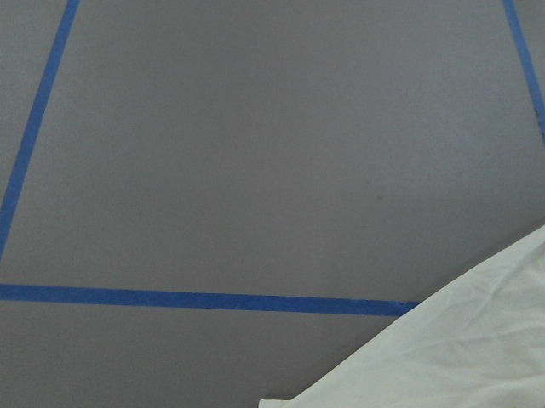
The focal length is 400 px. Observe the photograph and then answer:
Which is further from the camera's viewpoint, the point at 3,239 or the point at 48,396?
the point at 3,239

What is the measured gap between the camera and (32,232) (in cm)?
26.5

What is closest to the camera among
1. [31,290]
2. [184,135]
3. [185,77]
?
[31,290]

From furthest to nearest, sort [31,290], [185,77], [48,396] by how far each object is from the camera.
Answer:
[185,77] > [31,290] > [48,396]

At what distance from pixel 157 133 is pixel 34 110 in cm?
9.6

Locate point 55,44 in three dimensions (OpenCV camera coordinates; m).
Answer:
(-0.180, -0.134, 0.327)

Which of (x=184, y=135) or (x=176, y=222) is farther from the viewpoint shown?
(x=184, y=135)

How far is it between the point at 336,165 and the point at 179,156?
0.118m

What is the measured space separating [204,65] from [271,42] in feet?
0.202

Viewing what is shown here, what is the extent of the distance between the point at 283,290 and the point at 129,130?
0.166 m

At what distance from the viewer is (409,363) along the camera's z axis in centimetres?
24.0

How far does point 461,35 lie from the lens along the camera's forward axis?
358 millimetres

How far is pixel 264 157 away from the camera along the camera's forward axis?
29.7cm

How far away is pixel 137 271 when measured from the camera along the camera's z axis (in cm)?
25.9

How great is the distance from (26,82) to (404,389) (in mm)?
349

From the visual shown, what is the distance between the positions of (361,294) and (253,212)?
0.302 ft

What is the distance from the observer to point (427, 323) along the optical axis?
0.250 meters

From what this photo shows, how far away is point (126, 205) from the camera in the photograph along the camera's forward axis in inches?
10.88

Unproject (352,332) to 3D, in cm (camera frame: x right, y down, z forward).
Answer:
(5.1, 8.0, 25.1)

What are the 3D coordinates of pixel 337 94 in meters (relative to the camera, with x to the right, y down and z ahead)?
(0.053, -0.091, 0.324)

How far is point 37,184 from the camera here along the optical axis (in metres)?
0.278

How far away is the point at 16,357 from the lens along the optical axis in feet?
0.770

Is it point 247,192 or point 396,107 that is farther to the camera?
point 396,107
